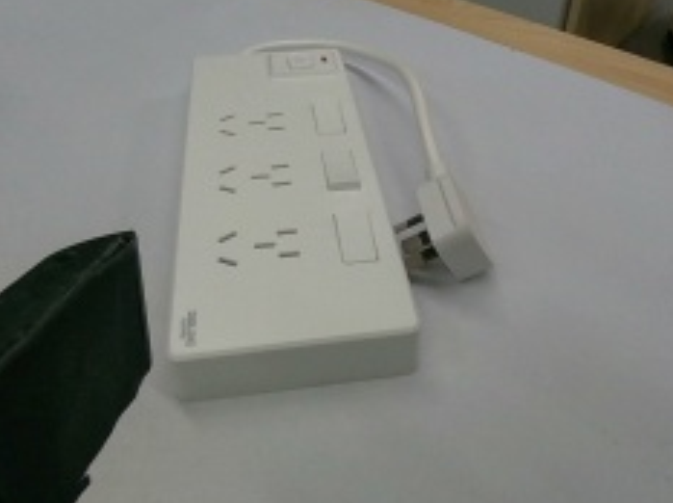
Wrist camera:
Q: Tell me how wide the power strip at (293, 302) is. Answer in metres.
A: 0.082
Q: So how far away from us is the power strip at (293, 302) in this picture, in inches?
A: 8.7
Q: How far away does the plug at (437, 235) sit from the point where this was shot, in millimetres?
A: 243
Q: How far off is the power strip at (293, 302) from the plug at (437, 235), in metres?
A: 0.061
